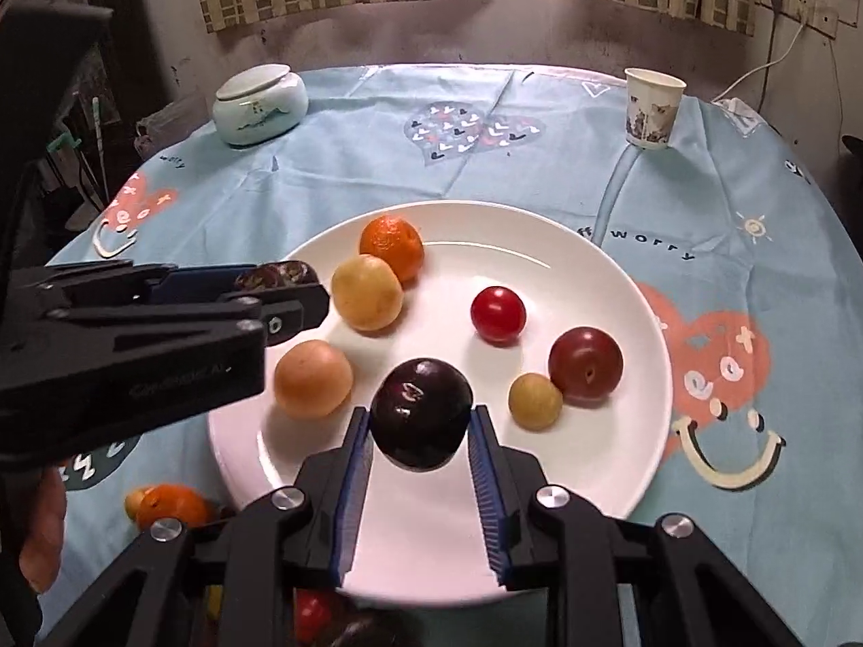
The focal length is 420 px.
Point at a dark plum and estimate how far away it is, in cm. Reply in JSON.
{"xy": [421, 408], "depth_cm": 10.7}
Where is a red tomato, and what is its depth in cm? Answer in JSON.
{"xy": [496, 312], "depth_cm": 23.3}
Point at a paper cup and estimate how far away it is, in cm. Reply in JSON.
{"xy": [655, 94], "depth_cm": 34.7}
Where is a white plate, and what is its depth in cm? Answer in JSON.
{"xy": [421, 542], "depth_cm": 17.8}
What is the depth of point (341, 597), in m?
0.15
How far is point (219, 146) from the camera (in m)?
0.52
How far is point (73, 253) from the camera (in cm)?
38.5
